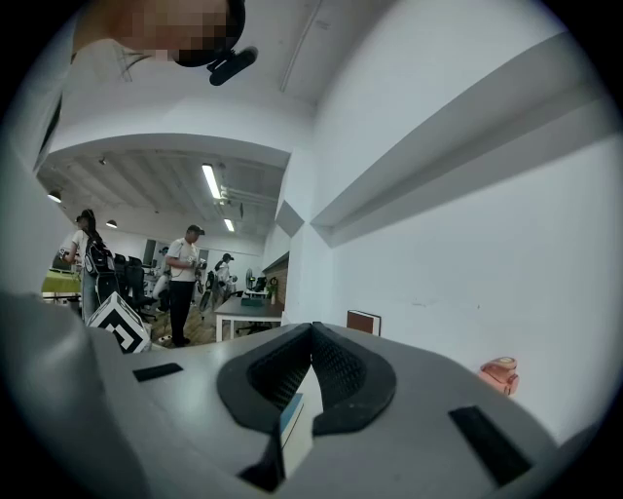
The camera sees pixel (219, 168) at a depth of 7 ft.
Of pixel (268, 305) and pixel (311, 142), the shallower in depth is pixel (311, 142).
Pixel (325, 116) has a depth from the camera of 3 ft.
In this image, the depth of pixel (309, 253) is roughly 3 ft.
Pixel (279, 293) has a depth from the camera of 8 ft.
